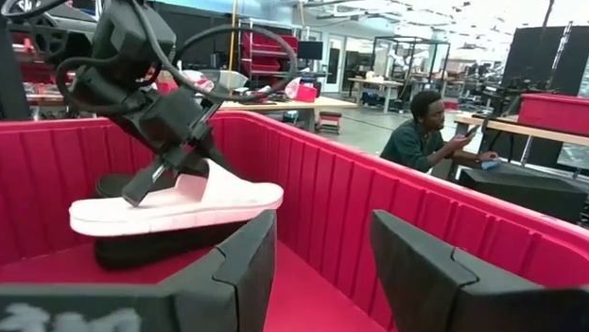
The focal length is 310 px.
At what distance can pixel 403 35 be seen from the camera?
5.947 meters

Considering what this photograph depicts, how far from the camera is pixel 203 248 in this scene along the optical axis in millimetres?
488

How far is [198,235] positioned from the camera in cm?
48.3

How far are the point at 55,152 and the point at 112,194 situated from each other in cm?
9.5

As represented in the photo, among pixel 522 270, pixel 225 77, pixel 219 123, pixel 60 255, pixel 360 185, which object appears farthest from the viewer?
pixel 225 77

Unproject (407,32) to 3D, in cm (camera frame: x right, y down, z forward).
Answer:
(221.9, -260.9, 595.8)

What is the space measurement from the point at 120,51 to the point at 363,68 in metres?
6.319

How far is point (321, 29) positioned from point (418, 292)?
21.105 ft

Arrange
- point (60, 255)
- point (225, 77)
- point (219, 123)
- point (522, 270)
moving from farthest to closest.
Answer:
point (225, 77), point (219, 123), point (60, 255), point (522, 270)

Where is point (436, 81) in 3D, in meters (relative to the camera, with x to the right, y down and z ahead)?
(2.754, -1.635, 5.914)

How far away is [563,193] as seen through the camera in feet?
6.204

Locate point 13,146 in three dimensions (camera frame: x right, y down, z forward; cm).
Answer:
(-35.1, -2.5, 37.7)

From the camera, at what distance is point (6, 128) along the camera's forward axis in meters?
0.371

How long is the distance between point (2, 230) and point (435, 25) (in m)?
6.771

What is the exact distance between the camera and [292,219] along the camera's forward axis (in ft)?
1.562

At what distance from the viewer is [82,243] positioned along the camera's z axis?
45.9 centimetres

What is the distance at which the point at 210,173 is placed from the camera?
38.9 cm

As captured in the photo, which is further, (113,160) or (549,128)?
(549,128)

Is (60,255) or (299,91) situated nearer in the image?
(60,255)

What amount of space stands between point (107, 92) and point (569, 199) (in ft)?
8.201

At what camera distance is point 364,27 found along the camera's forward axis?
5.971 meters

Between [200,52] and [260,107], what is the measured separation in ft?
7.680
